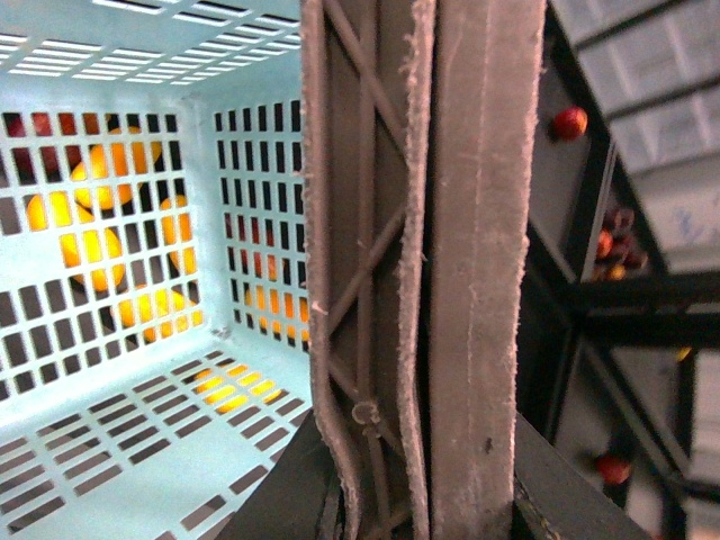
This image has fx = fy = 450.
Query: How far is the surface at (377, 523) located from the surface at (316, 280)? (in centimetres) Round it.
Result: Approximately 4cm.
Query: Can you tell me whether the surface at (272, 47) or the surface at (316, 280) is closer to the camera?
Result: The surface at (316, 280) is the nearer one.
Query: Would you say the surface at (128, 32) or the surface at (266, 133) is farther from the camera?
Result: I'd go with the surface at (266, 133).
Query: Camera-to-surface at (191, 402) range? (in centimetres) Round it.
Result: 31cm.
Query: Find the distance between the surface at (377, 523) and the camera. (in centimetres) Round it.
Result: It's 7cm away.
